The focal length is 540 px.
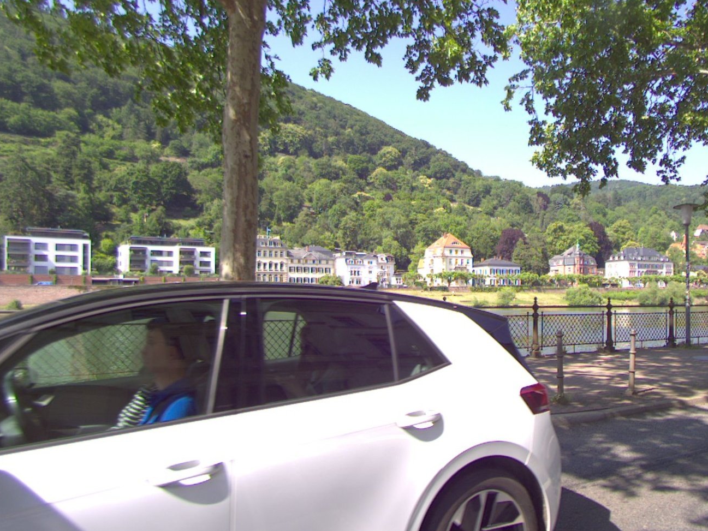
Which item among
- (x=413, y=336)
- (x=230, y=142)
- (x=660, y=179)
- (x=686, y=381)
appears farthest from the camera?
(x=660, y=179)

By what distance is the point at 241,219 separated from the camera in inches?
273

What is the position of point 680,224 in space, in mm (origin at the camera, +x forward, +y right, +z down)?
(13581, 8653, -1053)

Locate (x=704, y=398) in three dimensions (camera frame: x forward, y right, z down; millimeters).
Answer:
(7037, 4877, 1774)

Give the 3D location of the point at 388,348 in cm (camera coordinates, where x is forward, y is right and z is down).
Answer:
(347, 23, 52)

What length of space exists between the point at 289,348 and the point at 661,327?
1428 centimetres

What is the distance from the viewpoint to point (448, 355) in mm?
2981

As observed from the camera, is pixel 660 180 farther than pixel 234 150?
Yes

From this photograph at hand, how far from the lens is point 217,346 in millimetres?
3054

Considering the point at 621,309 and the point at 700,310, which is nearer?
the point at 621,309

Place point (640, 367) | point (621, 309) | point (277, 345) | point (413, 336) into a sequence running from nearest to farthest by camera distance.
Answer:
point (277, 345) → point (413, 336) → point (640, 367) → point (621, 309)

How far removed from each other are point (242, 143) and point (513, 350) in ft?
17.0

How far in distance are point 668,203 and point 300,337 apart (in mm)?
14594

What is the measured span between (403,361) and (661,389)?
18.7 feet

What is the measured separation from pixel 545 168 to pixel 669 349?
725 centimetres

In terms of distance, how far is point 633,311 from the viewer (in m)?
13.3

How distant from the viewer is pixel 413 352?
3242 millimetres

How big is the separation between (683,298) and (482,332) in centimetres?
1355

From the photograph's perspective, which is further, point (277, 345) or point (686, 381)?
point (686, 381)

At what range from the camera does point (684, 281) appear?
13.6m

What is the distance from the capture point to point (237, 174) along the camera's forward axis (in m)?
6.89

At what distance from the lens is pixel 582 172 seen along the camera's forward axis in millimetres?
14639

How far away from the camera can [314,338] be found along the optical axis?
90.7 inches
